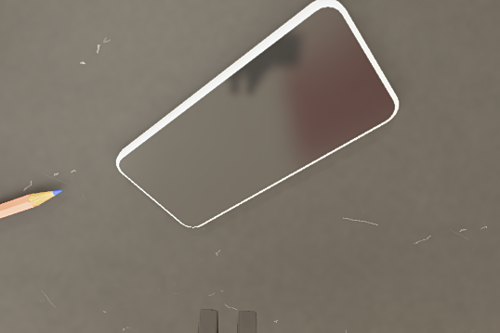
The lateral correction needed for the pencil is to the left.
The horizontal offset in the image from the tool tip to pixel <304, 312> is 6 cm to the right.
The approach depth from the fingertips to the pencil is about 10 cm.
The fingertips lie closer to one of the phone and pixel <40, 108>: the phone.
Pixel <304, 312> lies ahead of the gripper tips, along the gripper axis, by 10 cm.
